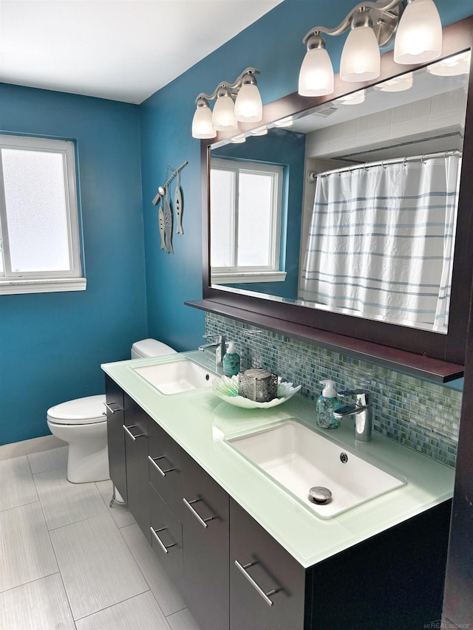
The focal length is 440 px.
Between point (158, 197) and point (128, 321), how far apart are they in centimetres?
95

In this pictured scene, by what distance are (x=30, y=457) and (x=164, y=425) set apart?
6.28ft

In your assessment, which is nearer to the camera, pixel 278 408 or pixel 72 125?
pixel 278 408

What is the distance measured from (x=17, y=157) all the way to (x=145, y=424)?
2053mm

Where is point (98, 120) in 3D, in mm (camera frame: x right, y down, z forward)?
(-919, -1300, 2904)

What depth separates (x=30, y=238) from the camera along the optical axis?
2889 millimetres

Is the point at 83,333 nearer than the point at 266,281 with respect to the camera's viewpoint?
No

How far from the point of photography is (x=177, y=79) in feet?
8.17

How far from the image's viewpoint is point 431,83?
45.3 inches

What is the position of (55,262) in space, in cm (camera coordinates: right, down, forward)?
(-124, -36, 298)

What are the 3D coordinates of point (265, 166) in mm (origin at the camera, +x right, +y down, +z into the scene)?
(120, -613, 1798)

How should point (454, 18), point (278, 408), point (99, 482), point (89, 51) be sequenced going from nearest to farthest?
point (454, 18)
point (278, 408)
point (89, 51)
point (99, 482)

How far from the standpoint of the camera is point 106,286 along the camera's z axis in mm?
3111

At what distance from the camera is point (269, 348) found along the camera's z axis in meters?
1.93

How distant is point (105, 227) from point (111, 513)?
1.84 metres

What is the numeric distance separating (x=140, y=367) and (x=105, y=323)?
1.07 meters

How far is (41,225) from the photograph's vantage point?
291 cm

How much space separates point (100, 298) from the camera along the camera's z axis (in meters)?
3.11

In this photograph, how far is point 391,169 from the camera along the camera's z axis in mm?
1265

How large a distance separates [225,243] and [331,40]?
0.94 m

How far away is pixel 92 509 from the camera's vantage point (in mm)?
2404

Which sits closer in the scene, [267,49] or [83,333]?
[267,49]

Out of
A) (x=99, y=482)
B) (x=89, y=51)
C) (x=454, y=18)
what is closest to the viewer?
(x=454, y=18)
